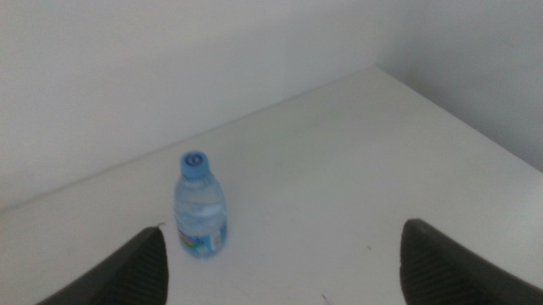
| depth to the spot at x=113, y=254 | 10 cm |
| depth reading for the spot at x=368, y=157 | 69 cm |
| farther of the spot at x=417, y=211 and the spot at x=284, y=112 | the spot at x=284, y=112 |
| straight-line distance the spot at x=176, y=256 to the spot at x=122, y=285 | 48 cm |
